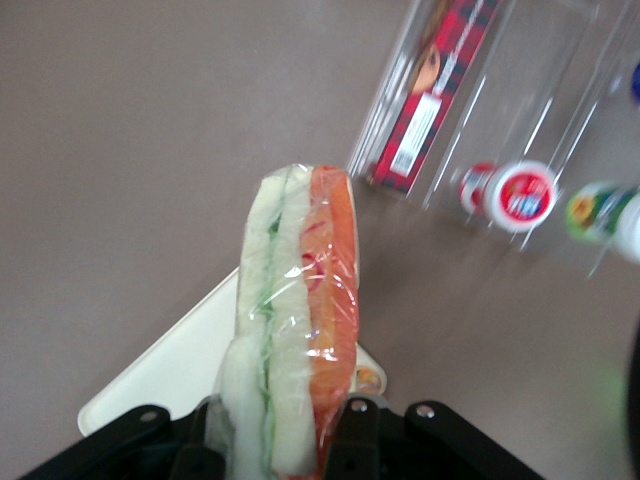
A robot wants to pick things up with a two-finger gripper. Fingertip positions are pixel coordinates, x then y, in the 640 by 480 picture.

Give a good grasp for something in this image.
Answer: [[496, 235], [519, 151]]

